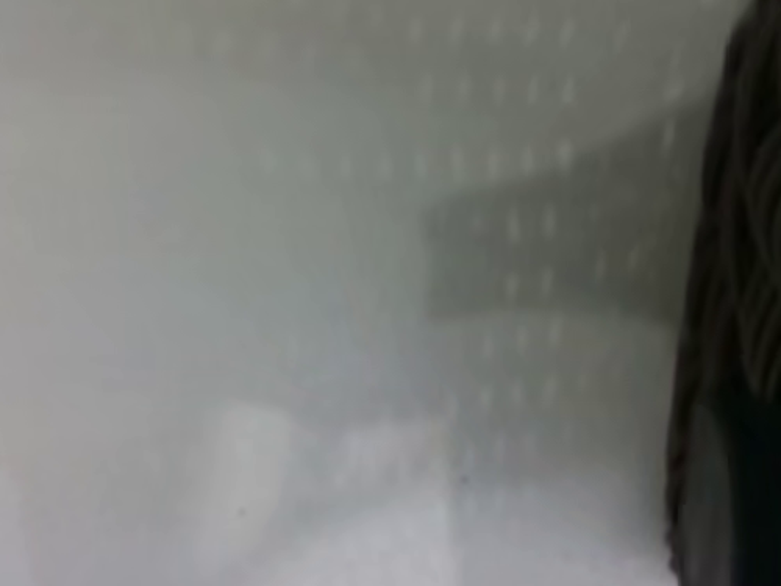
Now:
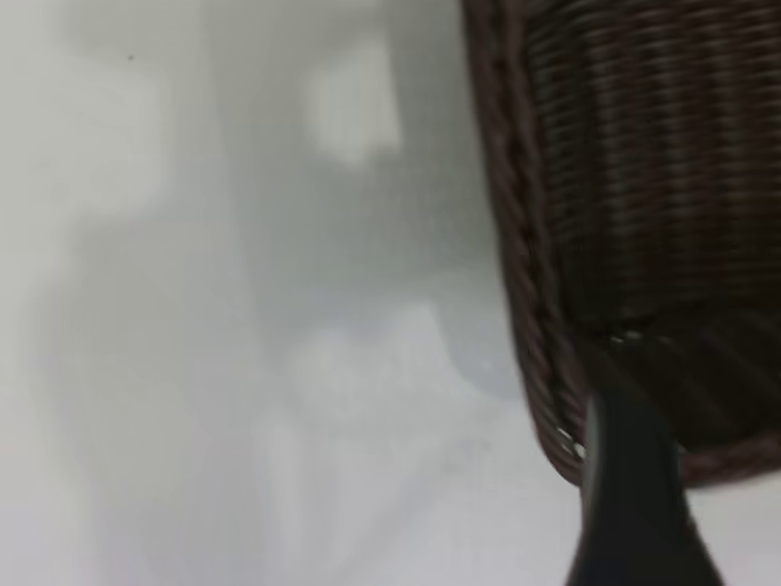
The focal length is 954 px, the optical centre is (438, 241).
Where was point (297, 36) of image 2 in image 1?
out of view
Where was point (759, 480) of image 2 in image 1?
out of view
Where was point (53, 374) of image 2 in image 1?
out of view
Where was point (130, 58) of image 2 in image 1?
out of view
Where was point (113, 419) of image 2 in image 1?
out of view
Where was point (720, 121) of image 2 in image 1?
out of view
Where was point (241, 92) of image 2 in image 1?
out of view
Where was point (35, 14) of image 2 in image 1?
out of view
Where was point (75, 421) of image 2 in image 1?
out of view
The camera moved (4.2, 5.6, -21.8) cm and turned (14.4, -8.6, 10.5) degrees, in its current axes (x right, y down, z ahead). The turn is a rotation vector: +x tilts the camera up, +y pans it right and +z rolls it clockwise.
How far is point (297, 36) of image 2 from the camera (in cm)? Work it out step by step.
Match in image 1: out of view, so can't triangulate
Depth: about 36.0 cm
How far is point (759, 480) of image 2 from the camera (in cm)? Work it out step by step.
Match in image 1: out of view, so can't triangulate
Depth: about 42.5 cm
